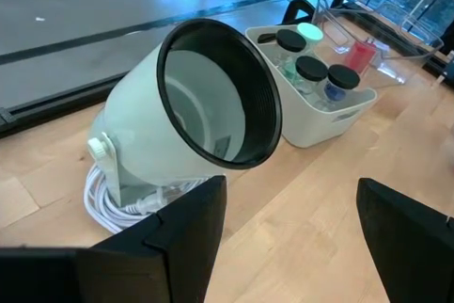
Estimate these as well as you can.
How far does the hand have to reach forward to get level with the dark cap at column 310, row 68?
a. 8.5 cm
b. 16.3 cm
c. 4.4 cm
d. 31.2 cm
d
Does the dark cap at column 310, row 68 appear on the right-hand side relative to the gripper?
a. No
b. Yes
b
